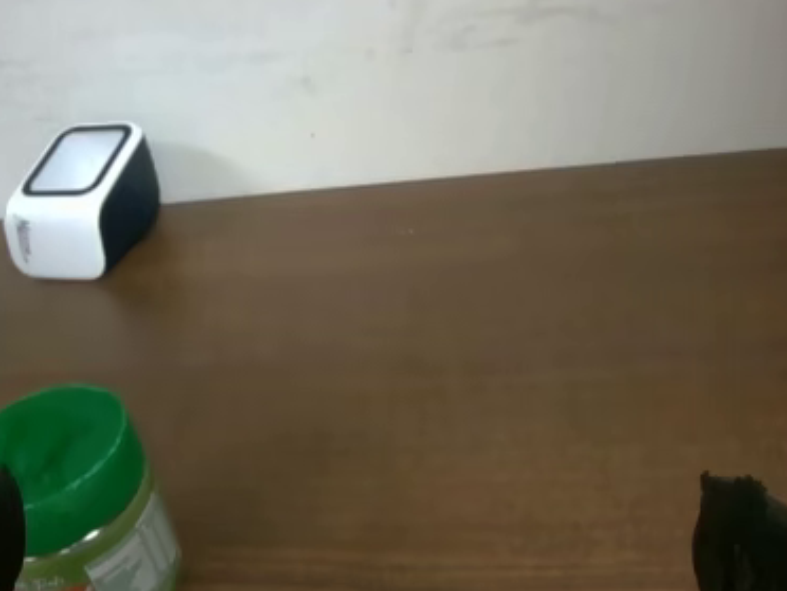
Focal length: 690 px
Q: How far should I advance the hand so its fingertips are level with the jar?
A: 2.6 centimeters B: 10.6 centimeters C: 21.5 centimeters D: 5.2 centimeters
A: B
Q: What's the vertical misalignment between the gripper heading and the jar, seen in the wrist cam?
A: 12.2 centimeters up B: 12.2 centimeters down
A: B
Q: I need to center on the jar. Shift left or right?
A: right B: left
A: B
